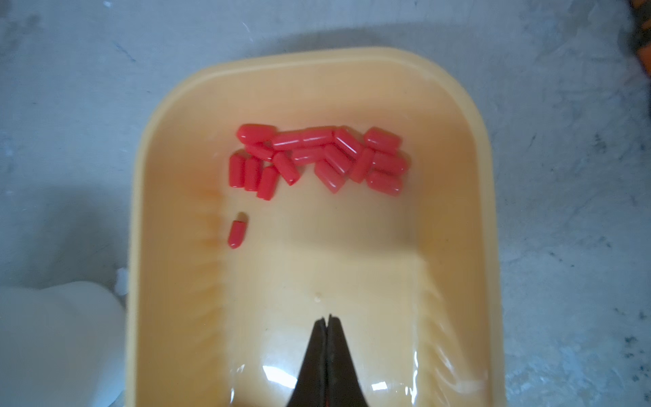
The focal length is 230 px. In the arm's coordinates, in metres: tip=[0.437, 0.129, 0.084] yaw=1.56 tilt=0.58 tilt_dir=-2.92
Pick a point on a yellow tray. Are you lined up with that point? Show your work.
Yellow tray: pixel (387, 262)
Where the gripper would land: (338, 291)
Error right in the image ≈ 0.033 m
Error up in the image ≈ 0.019 m
Image right, in the arm's axes = (cos(yaw), sin(yaw)) = (cos(1.56), sin(1.56)) = (0.011, 1.000)
Image up, in the arm's axes = (-sin(yaw), cos(yaw)) = (-1.000, 0.011)
Move = error right * image right + error up * image up = 0.033 * (0.011, 1.000) + 0.019 * (-1.000, 0.011) = (-0.019, 0.033) m
Goal = tip + move = (0.437, 0.129) + (-0.019, 0.033) = (0.418, 0.162) m
Length of the move = sqrt((-0.019)^2 + 0.033^2) = 0.038 m
Lined up (within 0.02 m)? 0.038 >= 0.02, so no
